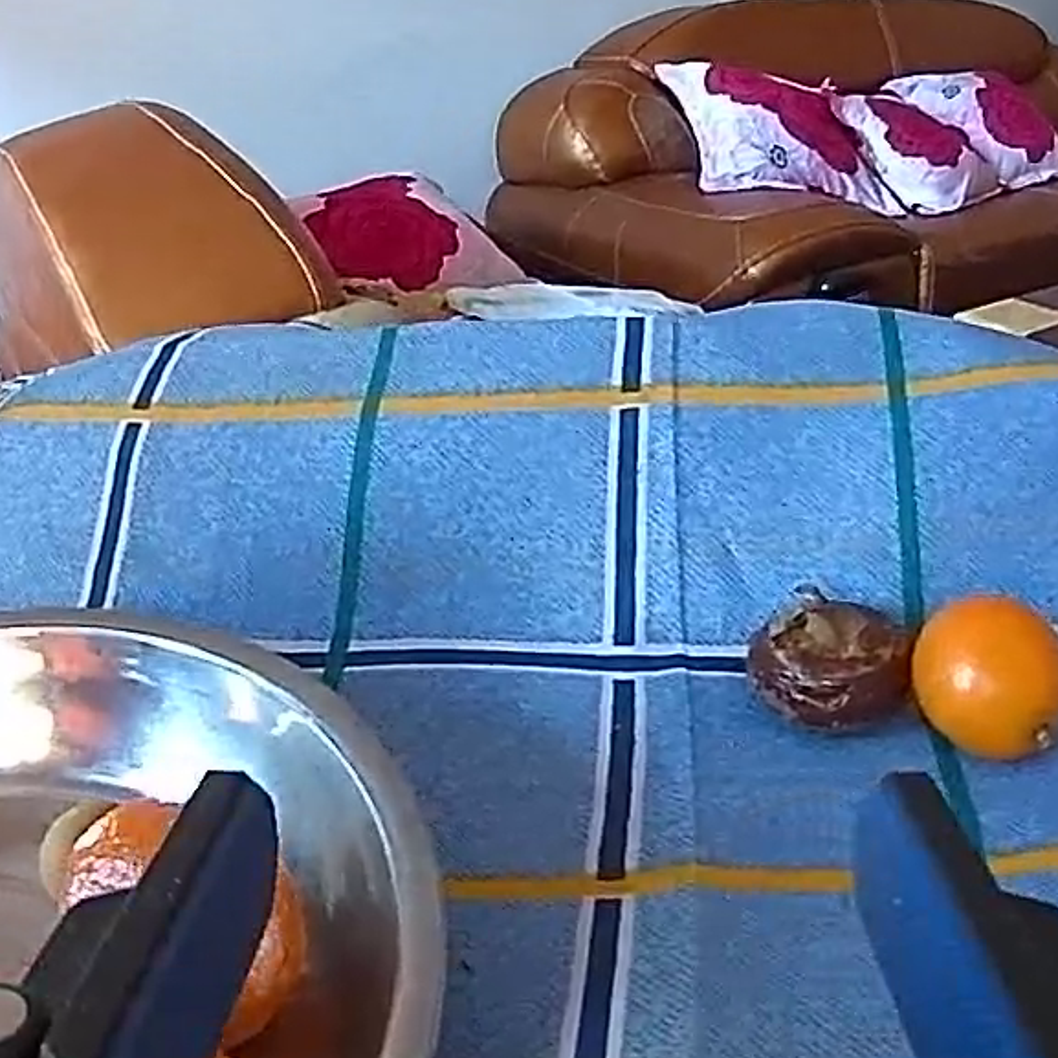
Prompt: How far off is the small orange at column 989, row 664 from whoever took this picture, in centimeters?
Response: 24.3

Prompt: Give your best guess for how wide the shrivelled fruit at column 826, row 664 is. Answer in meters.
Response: 0.040

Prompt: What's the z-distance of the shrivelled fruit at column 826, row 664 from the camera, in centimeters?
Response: 26.1

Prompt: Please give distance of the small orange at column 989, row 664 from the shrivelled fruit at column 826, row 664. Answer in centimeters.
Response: 3.9

